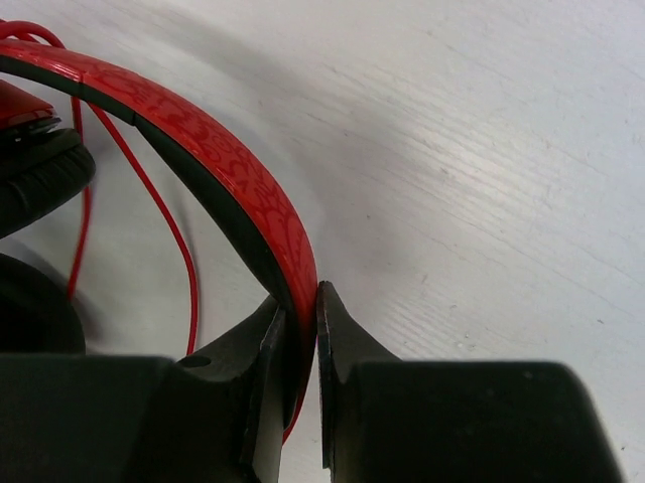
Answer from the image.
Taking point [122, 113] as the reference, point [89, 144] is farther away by 82 mm.
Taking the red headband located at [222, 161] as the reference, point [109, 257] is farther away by 91 mm.
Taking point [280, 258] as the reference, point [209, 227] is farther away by 79 mm.
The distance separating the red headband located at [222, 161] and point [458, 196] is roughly 107 mm.
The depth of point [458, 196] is 170 mm.
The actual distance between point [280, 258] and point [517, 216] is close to 115 mm.
